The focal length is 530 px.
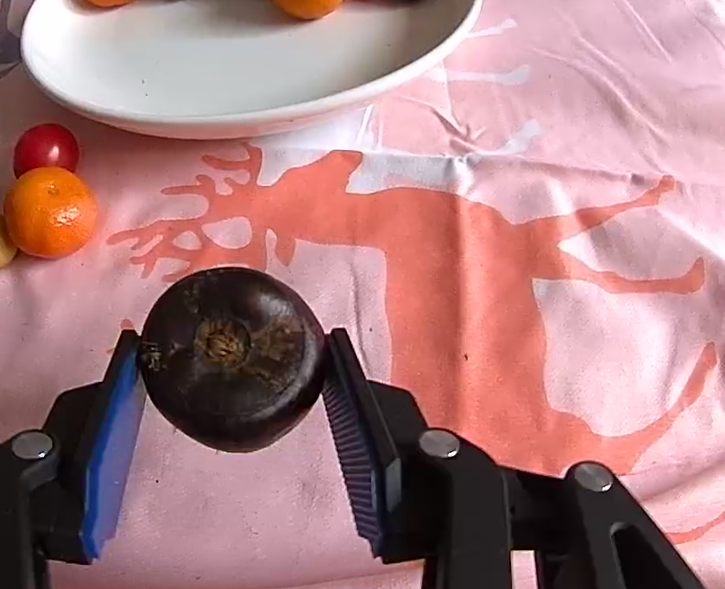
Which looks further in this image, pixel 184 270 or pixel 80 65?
pixel 80 65

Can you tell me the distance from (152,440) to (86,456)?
9.5cm

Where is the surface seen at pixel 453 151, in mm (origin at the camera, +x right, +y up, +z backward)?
(40, 58, -217)

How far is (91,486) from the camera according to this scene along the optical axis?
68mm

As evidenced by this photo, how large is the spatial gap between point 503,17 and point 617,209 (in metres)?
0.137

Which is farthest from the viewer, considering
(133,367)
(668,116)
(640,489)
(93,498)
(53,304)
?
(668,116)

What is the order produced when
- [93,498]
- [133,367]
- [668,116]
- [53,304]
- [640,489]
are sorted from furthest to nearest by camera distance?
[668,116], [53,304], [640,489], [133,367], [93,498]

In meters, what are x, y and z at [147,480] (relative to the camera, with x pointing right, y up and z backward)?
(-0.065, -0.062, -0.153)

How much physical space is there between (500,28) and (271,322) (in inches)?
9.15

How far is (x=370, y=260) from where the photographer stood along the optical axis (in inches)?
7.61

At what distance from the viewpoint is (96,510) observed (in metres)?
0.067

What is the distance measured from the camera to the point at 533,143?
21.9 cm

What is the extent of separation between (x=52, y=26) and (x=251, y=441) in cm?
26.8

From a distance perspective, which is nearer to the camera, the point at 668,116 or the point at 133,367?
the point at 133,367

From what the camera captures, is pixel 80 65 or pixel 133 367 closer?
pixel 133 367

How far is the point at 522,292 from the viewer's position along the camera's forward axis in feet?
0.611

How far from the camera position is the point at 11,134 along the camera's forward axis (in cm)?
22.3

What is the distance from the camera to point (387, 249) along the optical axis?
0.196 metres

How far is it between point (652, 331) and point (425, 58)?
138 mm

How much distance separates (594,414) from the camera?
16.5 centimetres

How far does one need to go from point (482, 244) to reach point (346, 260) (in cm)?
5.2

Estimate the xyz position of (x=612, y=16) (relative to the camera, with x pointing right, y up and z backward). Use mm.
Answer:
(164, 157, -268)

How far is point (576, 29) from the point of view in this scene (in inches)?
10.26
